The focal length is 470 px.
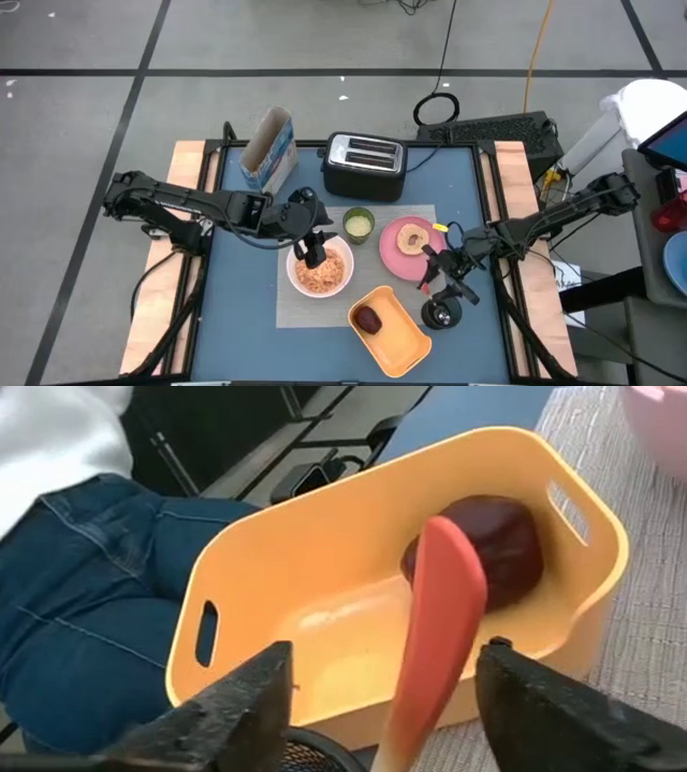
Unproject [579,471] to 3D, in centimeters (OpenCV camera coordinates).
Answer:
(16.4, -7.4, 32.5)

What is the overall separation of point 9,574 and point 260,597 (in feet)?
1.232

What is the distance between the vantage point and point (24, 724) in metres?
0.513

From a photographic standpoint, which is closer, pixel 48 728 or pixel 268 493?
pixel 48 728

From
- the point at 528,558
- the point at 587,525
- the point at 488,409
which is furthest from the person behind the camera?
the point at 488,409

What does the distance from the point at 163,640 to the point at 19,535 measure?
212 mm

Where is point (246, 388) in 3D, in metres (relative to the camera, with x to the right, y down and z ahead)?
(-0.512, -1.009, 2.457)

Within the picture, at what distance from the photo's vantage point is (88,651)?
488mm

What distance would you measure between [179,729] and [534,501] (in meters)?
0.229

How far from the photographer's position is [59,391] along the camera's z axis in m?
0.615

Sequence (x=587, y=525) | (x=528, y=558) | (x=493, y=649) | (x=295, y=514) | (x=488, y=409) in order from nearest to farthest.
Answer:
(x=493, y=649)
(x=587, y=525)
(x=528, y=558)
(x=295, y=514)
(x=488, y=409)

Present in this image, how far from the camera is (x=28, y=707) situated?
1.669 feet

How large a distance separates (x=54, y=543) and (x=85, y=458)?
136 millimetres

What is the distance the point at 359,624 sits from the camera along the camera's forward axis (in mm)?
300

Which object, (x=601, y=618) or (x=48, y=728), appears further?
(x=48, y=728)

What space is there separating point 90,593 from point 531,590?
477 mm

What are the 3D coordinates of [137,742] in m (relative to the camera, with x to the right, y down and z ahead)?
(-0.027, 0.021, 0.060)

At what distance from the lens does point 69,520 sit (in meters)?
0.541

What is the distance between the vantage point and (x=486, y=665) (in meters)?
0.097

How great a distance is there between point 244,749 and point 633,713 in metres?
0.058

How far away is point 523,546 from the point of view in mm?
238

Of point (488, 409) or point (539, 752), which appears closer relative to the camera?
point (539, 752)

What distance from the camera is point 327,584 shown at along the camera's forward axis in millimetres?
321
